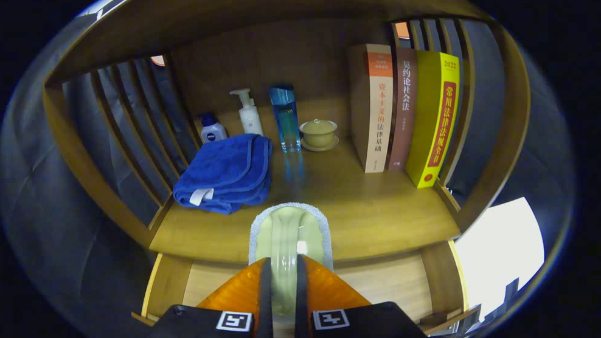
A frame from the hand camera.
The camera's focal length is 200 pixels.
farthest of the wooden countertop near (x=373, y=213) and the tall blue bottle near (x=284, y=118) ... tall blue bottle
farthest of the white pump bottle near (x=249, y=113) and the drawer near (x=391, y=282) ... white pump bottle
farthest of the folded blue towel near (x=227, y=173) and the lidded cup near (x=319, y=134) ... lidded cup
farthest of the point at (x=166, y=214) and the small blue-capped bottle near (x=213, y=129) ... small blue-capped bottle near (x=213, y=129)
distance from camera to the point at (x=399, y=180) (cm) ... 36
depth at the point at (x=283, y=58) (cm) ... 39
